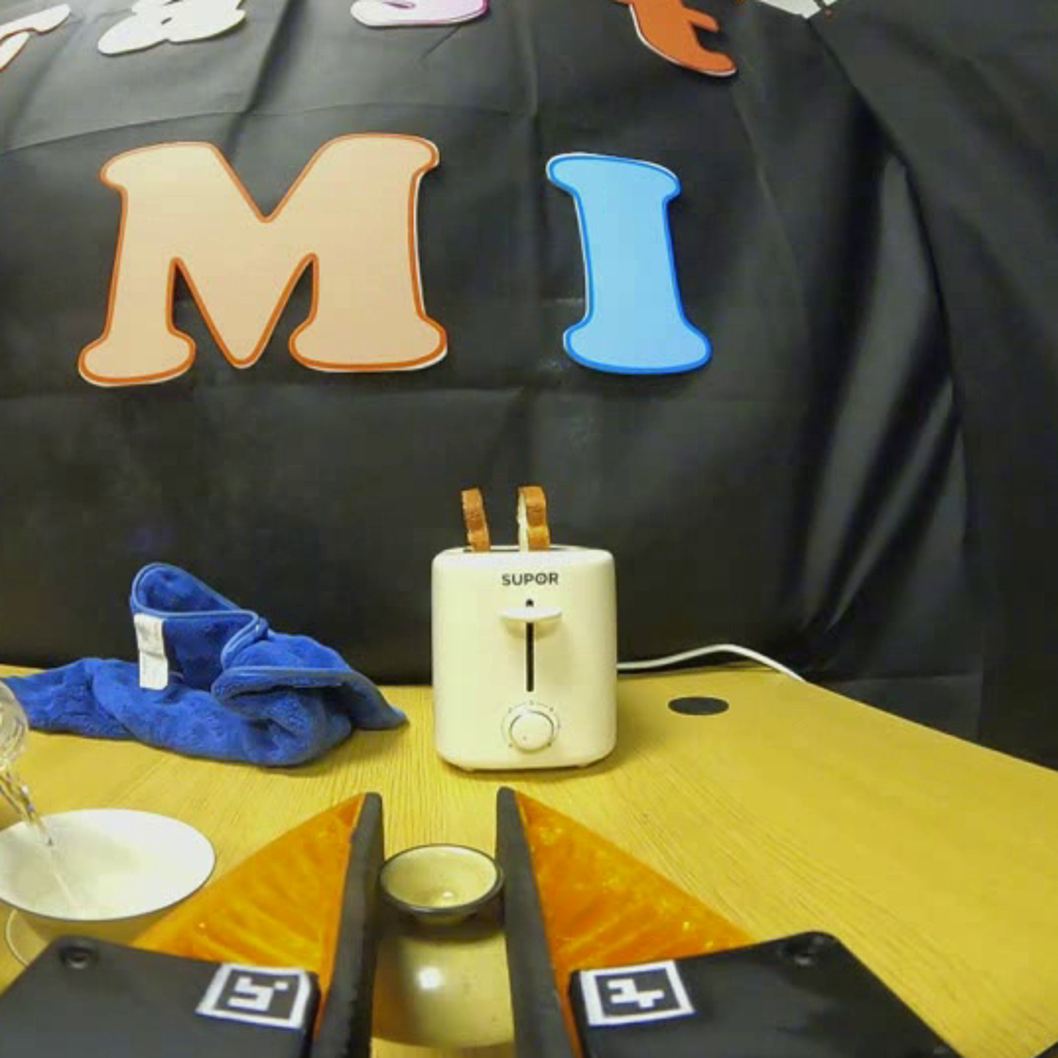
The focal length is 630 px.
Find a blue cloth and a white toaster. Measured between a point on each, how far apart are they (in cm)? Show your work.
Blue cloth: at (264, 696), depth ≈ 42.3 cm
White toaster: at (519, 603), depth ≈ 41.1 cm
Difference in the image plane ≈ 19.3 cm
Depth difference = 42.3 - 41.1 = 1.2 cm
Distance = √(difference in the image plane² + depth difference²) = √(19.3² + 1.2²) = 19.3 cm
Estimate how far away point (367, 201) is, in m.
0.610
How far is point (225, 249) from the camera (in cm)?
59.8
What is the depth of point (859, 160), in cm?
59.4
